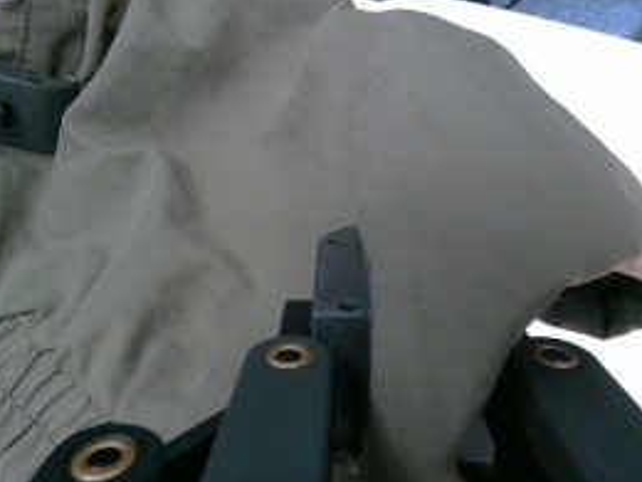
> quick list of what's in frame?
grey-brown fabric, black gripper parts, white surface, blue patch in the corner
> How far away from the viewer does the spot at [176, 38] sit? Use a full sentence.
The spot at [176, 38] has a depth from the camera of 169 millimetres.
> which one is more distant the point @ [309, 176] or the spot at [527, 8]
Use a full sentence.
Seen from the camera, of the point @ [309, 176] and the spot at [527, 8] the further one is the spot at [527, 8].
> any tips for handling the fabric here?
pinch a fold, lift slowly, avoid snagging
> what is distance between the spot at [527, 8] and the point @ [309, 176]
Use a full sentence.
The spot at [527, 8] and the point @ [309, 176] sit about 1781 millimetres from each other.
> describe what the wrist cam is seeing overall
A wrinkled grey-brown garment or piece of fabric fills most of the view, lying over a white surface. Black gripper parts with brass-coloured rings come in from the bottom, and part of the fabric is bunched up between them. Something blue shows in the top right corner.
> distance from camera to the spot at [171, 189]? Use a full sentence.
The distance between the lens and the spot at [171, 189] is 166 millimetres.
